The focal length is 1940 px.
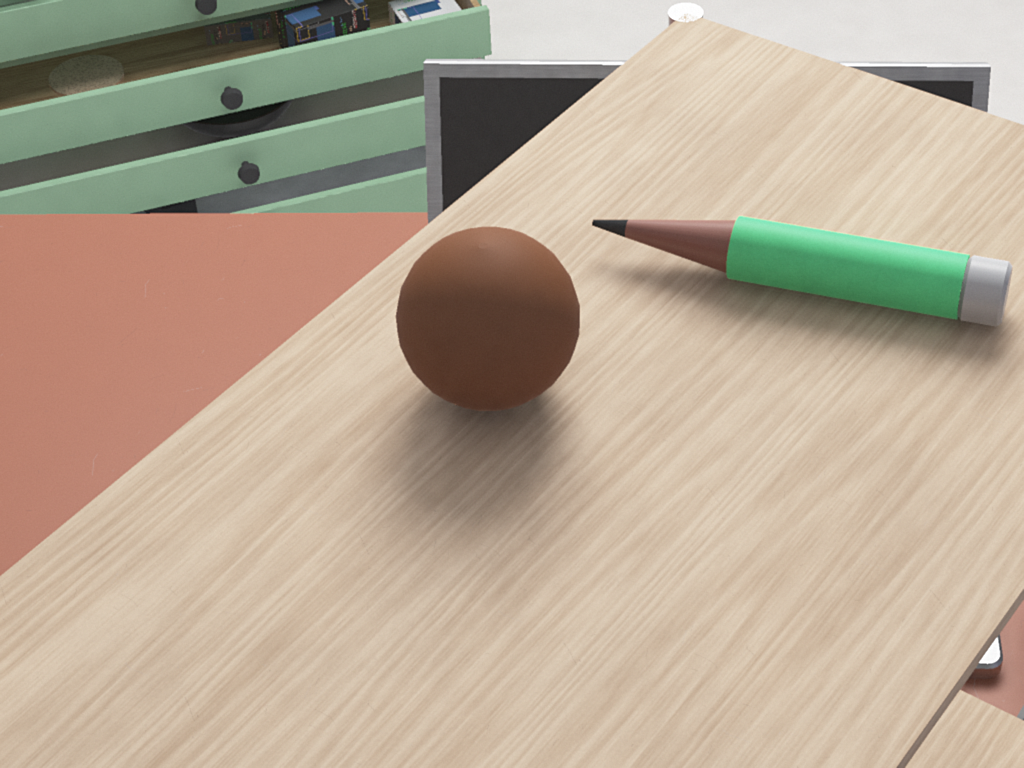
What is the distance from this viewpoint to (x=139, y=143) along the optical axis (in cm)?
250.9

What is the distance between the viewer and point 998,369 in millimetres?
463

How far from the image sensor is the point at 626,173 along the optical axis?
20.78 inches

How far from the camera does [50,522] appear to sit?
3.657 ft

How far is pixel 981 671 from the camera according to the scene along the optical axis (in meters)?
0.995

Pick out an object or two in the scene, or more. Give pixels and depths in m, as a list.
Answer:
- ball [488,318]: 0.430 m

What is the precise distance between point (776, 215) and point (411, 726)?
18.8 centimetres

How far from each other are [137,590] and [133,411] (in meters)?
0.776

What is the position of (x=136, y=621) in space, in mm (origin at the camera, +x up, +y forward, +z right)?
(-51, 415, -80)

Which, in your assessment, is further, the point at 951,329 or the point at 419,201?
the point at 419,201

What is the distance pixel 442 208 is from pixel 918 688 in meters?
0.770

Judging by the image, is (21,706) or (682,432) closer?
(21,706)

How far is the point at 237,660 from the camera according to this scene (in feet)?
1.330

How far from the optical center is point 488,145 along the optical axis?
111.8cm

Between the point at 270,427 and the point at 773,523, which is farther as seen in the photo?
the point at 270,427

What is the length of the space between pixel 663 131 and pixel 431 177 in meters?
0.595

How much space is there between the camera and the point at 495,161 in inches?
44.14

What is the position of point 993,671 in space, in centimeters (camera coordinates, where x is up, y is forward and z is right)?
(-14.7, 99.6, 24.7)
